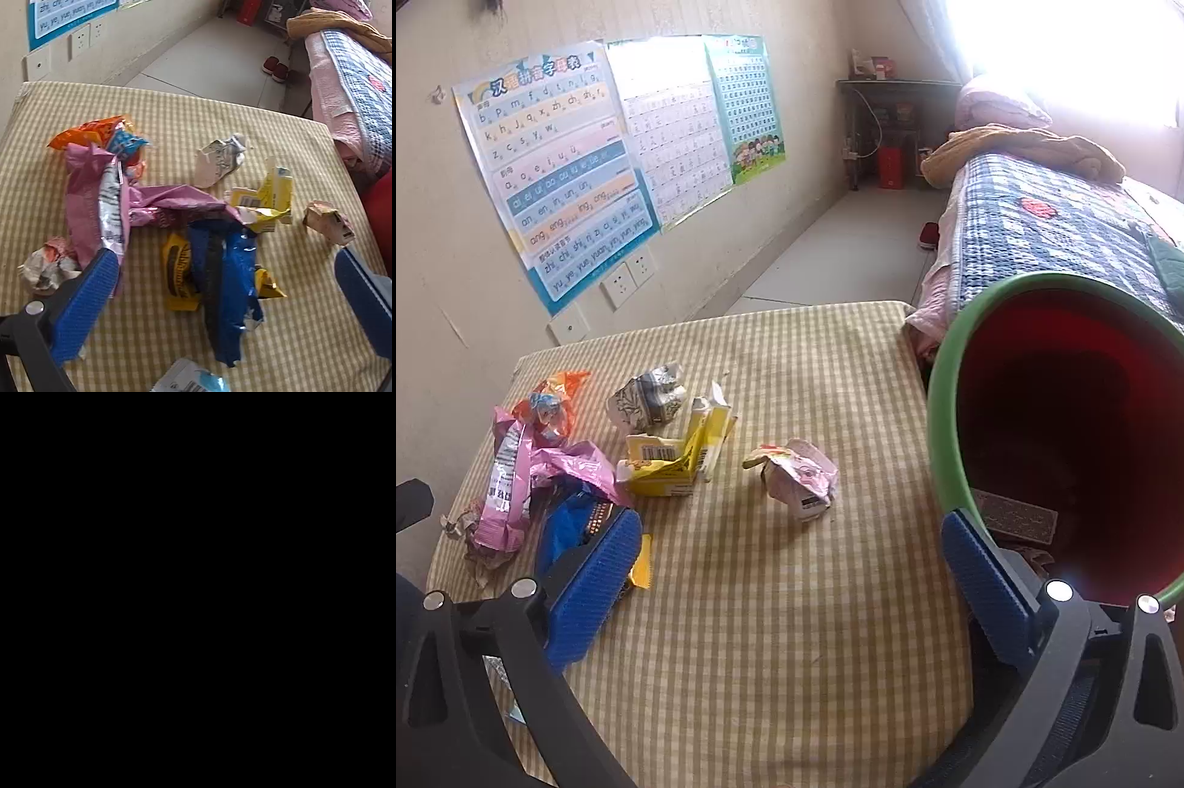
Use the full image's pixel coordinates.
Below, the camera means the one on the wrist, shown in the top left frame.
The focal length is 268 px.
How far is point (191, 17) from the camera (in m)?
1.526
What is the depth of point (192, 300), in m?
0.218
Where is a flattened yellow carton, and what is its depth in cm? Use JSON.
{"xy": [268, 201], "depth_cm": 31.2}
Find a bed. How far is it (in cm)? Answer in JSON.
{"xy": [381, 105], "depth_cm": 62.6}
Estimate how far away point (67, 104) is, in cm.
33.3
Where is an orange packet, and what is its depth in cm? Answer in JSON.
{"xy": [85, 134], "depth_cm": 27.0}
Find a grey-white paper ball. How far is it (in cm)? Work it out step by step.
Pixel: (221, 162)
Opposite edges: (209, 143), (227, 176)
Size in pixels = √((227 − 209)² + (176 − 143)²) = 38 px
Actual size ≈ 4.4 cm
Depth = focal length × actual size ÷ size in pixels = 268 × 4.4 ÷ 38 = 31.0 cm
